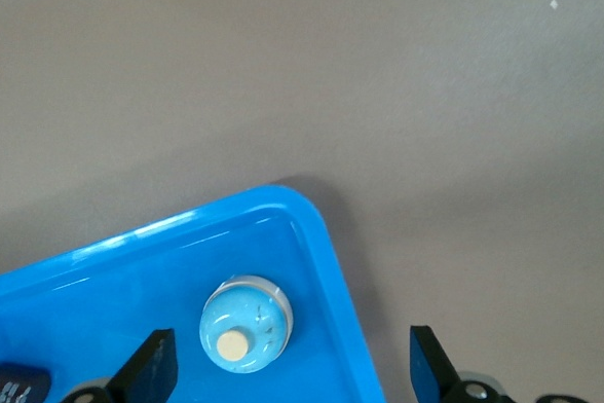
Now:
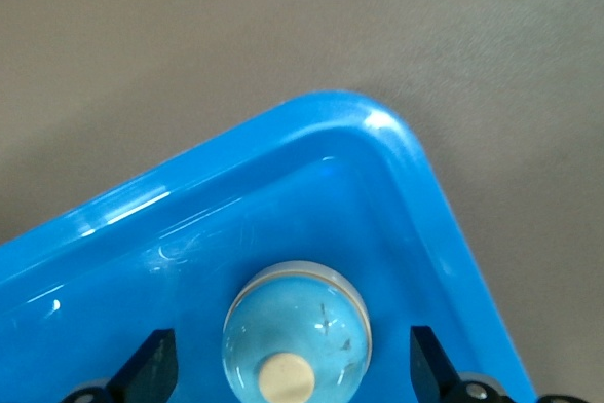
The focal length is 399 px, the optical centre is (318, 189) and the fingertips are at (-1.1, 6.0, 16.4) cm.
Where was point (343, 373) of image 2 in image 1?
[267, 345]
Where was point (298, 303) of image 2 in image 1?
[245, 303]
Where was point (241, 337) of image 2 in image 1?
[211, 319]
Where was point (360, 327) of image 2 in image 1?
[281, 321]
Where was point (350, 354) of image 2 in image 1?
[271, 335]
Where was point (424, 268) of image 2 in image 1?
[323, 294]
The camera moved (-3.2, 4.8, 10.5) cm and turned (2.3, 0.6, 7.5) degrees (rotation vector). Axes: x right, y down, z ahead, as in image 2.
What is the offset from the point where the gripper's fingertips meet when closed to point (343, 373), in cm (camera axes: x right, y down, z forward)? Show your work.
In image 1: (267, 345)
Lens distortion: small
With the camera's turn undone = (267, 345) rotated by (-2.3, -0.6, -7.5) degrees = (284, 370)
Shift in x = 284 − 343 = -59 px
Pixels from centre = 284 − 318 = -34 px
Depth = (focal length × move right − pixels from centre × move ahead) ÷ shift = (399 × (-3.2) − (-34) × 10.5) ÷ (-59) = (-1276.8 − (-357)) ÷ (-59) = -919.8 ÷ (-59) = 15.6 cm
Right of the camera = (x − centre x) × depth ÷ focal length = (343 − 318) × 15.6 ÷ 399 = 1.0 cm
Down from the camera = (y − centre y) × depth ÷ focal length = (373 − 189) × 15.6 ÷ 399 = 7.2 cm
From the fingertips = (right, down, depth) − fingertips = (1.0, 7.2, 15.6) − (-1.1, 6.0, 16.4) = (2.1, 1.2, -0.8) cm
Is that point where the fingertips would close? maybe
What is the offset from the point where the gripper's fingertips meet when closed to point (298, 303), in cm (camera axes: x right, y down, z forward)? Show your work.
In image 1: (245, 303)
Lens distortion: small
With the camera's turn undone = (245, 303) rotated by (-2.3, -0.6, -7.5) degrees = (257, 330)
Shift in x = 257 − 298 = -41 px
Pixels from centre = 257 − 318 = -61 px
Depth = (focal length × move right − pixels from centre × move ahead) ÷ shift = (399 × (-3.2) − (-61) × 10.5) ÷ (-41) = (-1276.8 − (-640.5)) ÷ (-41) = -636.3 ÷ (-41) = 15.5 cm
Right of the camera = (x − centre x) × depth ÷ focal length = (298 − 318) × 15.5 ÷ 399 = -0.8 cm
Down from the camera = (y − centre y) × depth ÷ focal length = (303 − 189) × 15.5 ÷ 399 = 4.4 cm
From the fingertips = (right, down, depth) − fingertips = (-0.8, 4.4, 15.5) − (-1.1, 6.0, 16.4) = (0.3, -1.6, -0.9) cm
Is that point where the fingertips would close? maybe
